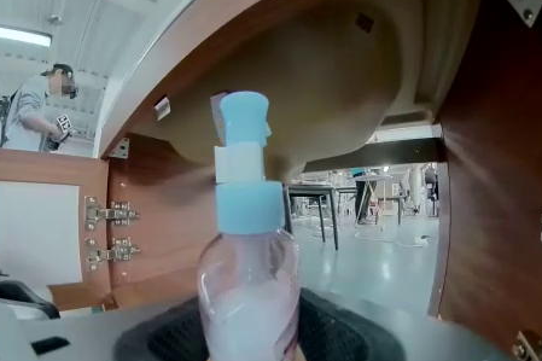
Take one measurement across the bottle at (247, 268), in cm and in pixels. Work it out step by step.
Real size ≈ 4.2 cm
Endpoints: (198, 268), (297, 268)
Size in pixels = 297 - 198 = 99 px
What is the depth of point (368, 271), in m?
0.737
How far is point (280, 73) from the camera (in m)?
0.145
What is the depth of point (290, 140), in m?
0.208
